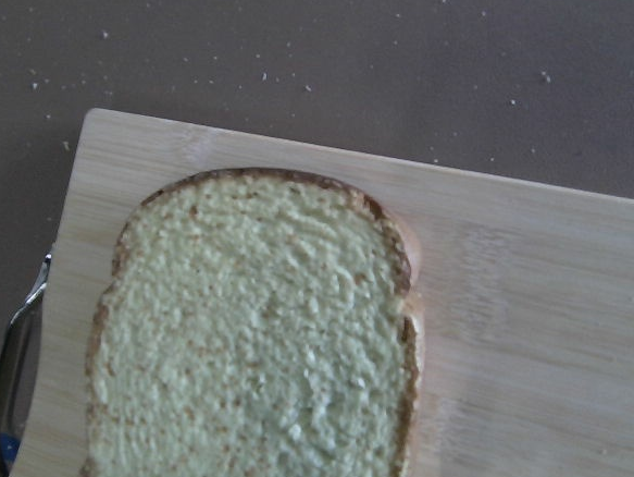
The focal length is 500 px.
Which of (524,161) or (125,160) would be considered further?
(125,160)

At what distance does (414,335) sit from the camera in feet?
0.491

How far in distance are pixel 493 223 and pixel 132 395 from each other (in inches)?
5.27

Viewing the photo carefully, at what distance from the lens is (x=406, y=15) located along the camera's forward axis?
192 mm

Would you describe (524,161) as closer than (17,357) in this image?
Yes

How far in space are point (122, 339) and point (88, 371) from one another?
1.8 centimetres

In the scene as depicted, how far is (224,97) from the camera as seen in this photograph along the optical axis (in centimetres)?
20.9

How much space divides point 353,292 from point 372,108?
78 millimetres

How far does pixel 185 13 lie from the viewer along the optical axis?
0.708ft

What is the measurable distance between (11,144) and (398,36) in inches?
7.09

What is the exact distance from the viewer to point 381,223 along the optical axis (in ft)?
0.504

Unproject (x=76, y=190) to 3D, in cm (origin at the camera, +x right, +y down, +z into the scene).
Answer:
(-9.7, -2.0, 20.4)

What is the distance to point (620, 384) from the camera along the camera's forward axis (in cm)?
15.4

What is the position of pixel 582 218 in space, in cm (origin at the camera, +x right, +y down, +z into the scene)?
(8.5, -0.6, 16.0)

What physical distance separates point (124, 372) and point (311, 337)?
0.067m

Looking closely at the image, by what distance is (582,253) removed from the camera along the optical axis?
0.522 ft

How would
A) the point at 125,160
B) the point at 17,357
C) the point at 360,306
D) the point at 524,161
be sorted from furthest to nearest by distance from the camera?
the point at 17,357 > the point at 125,160 > the point at 524,161 > the point at 360,306

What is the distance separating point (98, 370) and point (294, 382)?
2.76 inches

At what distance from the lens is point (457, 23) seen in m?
0.188

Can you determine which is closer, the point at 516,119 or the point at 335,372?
the point at 335,372

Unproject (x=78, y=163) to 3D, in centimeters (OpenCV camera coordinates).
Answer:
(-9.6, -3.0, 20.4)

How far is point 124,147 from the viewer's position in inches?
7.87

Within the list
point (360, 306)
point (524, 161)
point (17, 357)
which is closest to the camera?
point (360, 306)
